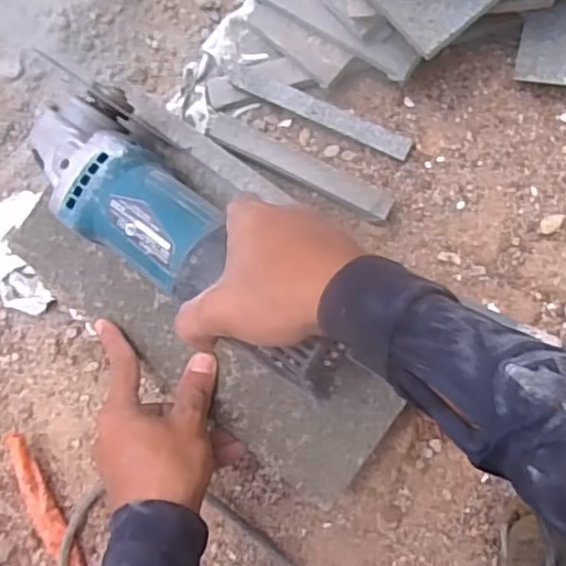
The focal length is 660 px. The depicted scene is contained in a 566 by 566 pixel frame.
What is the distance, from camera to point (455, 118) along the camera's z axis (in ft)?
1.623

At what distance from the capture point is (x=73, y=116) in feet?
1.361

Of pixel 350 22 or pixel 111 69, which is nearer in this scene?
pixel 350 22

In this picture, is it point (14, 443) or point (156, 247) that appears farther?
point (14, 443)

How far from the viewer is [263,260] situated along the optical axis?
321 millimetres

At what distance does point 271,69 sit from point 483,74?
16.4cm

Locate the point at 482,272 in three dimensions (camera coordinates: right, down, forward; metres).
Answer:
(0.148, -0.008, 0.479)

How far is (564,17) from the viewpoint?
429mm

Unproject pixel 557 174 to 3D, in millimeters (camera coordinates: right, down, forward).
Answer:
(202, -80, 467)

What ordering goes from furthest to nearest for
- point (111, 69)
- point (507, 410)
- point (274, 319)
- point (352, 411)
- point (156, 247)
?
point (111, 69) > point (352, 411) > point (156, 247) > point (274, 319) > point (507, 410)

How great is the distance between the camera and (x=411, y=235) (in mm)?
496

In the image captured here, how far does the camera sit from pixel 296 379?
35.3 cm

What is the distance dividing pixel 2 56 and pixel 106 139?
211 mm

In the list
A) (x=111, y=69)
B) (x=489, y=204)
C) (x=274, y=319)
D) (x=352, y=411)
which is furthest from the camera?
(x=111, y=69)

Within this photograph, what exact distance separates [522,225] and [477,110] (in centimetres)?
9.6

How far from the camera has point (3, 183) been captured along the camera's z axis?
1.811ft

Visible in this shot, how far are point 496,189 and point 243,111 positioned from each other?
0.208 m

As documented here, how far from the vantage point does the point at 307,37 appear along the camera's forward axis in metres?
0.498

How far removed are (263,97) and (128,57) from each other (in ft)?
0.385

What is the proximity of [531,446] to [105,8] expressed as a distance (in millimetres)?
453

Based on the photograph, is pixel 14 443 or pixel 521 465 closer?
pixel 521 465

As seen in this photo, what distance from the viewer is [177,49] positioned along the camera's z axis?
52.5 cm

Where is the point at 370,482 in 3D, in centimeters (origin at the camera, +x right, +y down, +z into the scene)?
(6.6, 14.7, 49.3)
